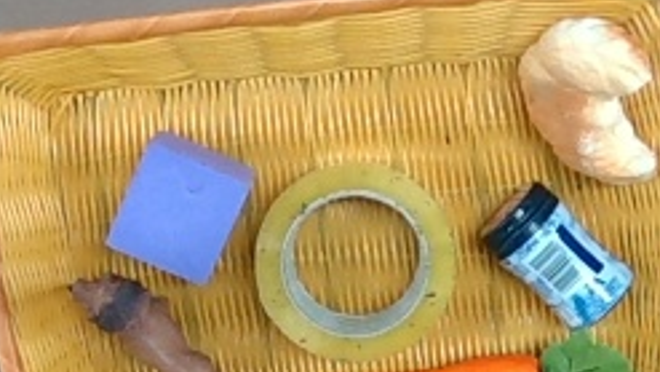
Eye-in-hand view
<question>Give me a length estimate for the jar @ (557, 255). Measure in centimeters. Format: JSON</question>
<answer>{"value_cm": 8.1}</answer>
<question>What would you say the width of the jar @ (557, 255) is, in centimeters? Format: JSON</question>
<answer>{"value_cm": 4.4}</answer>
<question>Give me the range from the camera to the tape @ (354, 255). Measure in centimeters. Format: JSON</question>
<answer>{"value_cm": 61.8}</answer>
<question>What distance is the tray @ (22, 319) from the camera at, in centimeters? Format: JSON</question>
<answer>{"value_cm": 57.6}</answer>
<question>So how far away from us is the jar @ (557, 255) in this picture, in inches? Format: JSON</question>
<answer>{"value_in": 22.4}</answer>
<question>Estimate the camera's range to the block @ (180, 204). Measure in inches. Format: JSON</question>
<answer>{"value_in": 21.8}</answer>
